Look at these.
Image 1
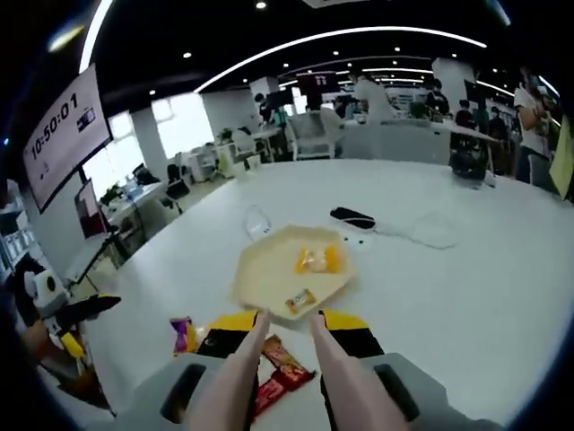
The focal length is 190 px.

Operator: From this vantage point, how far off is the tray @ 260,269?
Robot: 35.7 cm
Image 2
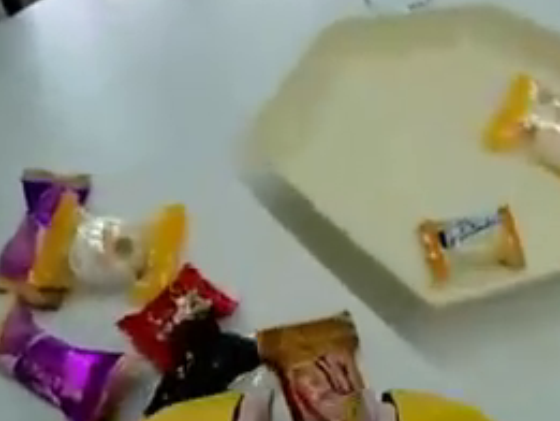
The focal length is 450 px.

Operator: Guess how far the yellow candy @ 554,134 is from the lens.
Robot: 18.9 cm
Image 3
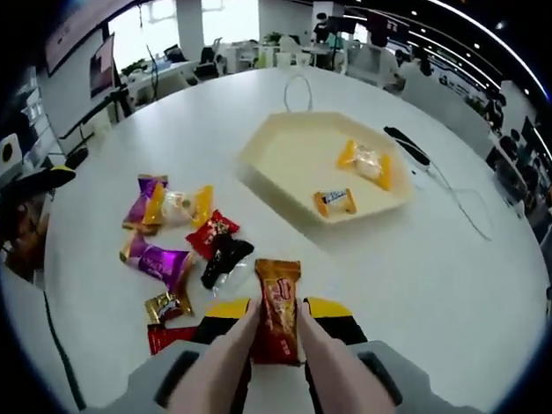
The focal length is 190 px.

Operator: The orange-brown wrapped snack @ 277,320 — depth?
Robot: 11.3 cm
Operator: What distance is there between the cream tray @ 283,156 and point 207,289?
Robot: 17.6 cm
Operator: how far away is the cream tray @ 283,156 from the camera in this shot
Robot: 23.1 cm
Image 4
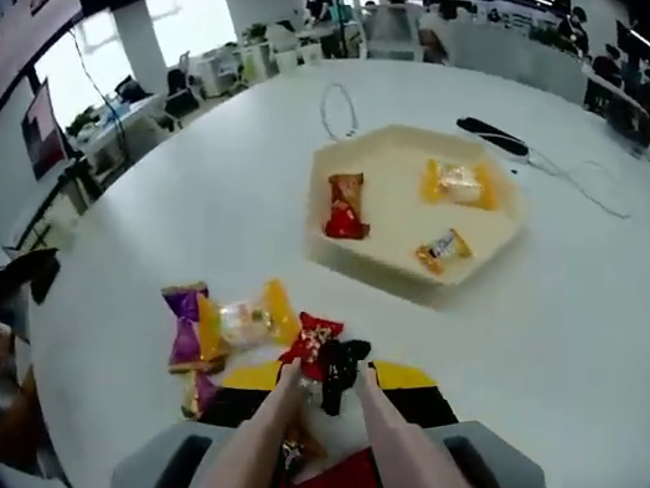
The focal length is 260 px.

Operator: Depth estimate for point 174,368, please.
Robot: 15.5 cm
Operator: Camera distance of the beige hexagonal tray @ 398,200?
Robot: 24.2 cm
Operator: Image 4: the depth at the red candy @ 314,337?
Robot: 16.5 cm
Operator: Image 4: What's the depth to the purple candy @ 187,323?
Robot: 17.5 cm
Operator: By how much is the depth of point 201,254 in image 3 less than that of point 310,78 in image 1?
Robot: 197.7 cm
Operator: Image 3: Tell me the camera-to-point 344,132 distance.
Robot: 27.0 cm
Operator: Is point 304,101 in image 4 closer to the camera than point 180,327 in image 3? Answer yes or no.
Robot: No
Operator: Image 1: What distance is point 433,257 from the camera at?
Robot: 28.0 cm
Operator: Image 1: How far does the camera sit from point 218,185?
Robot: 377.4 cm
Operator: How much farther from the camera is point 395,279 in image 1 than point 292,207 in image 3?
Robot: 8.1 cm
